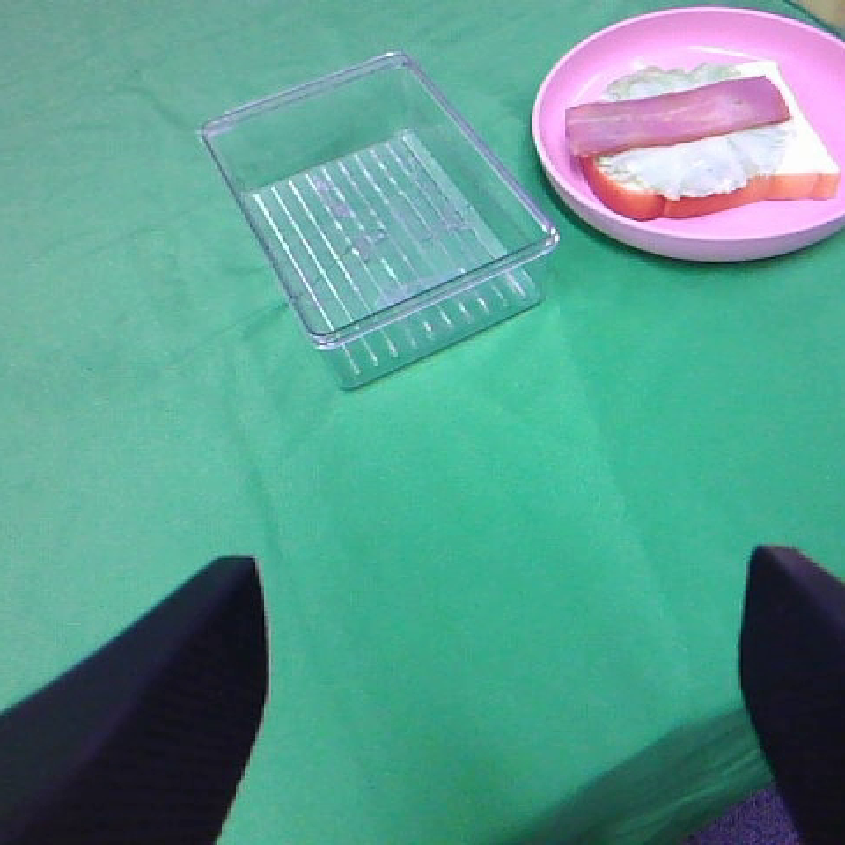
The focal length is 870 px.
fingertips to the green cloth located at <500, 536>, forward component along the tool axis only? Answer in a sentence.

The forward distance from the fingertips along the gripper's axis to the green cloth located at <500, 536> is 238 mm.

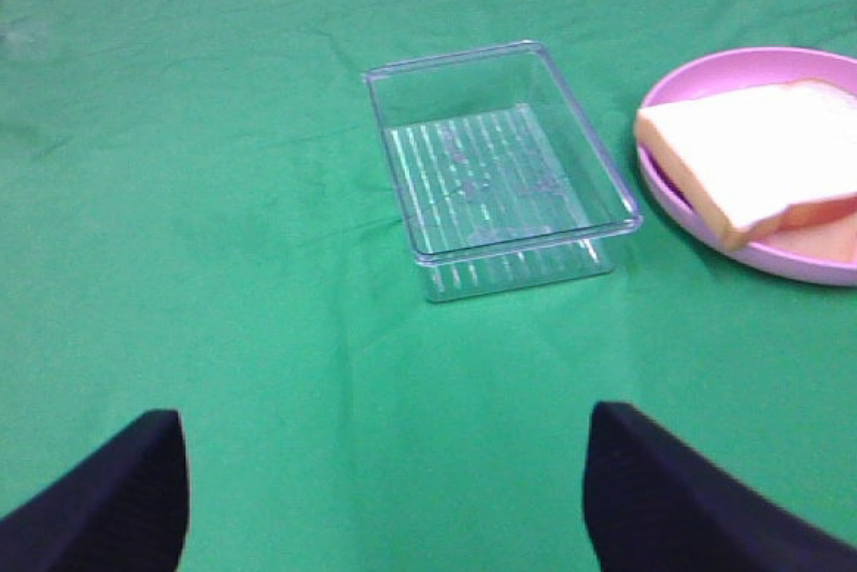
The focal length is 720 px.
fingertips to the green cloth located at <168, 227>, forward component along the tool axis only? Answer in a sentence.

The forward distance from the fingertips along the gripper's axis to the green cloth located at <168, 227> is 381 mm.

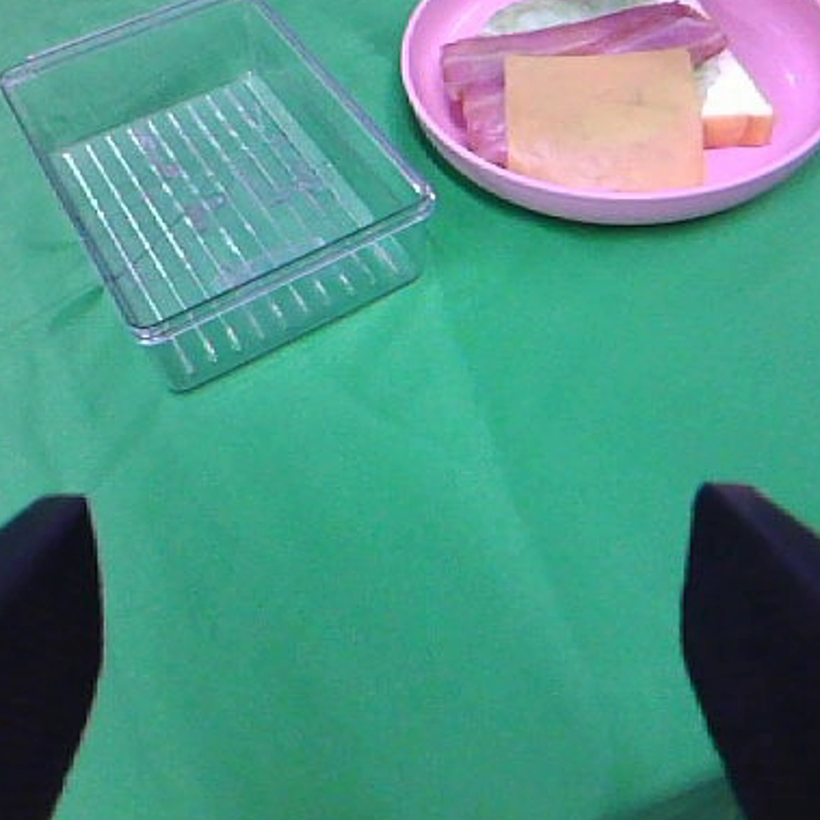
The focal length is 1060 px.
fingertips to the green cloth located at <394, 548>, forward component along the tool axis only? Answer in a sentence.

The forward distance from the fingertips along the gripper's axis to the green cloth located at <394, 548> is 226 mm.

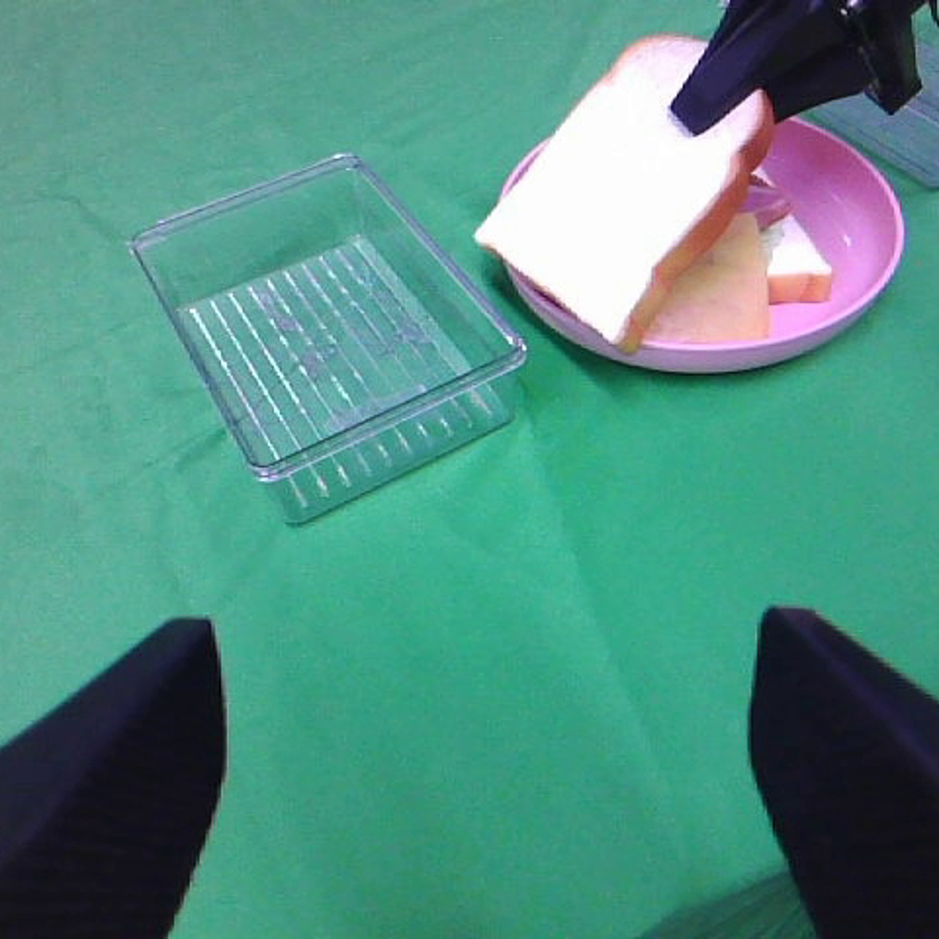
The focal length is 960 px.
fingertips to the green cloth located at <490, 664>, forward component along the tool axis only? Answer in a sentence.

The forward distance from the fingertips along the gripper's axis to the green cloth located at <490, 664> is 227 mm.

